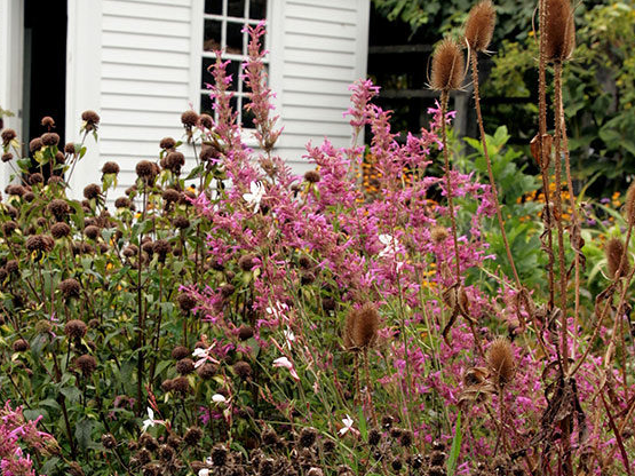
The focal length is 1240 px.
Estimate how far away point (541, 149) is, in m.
2.641
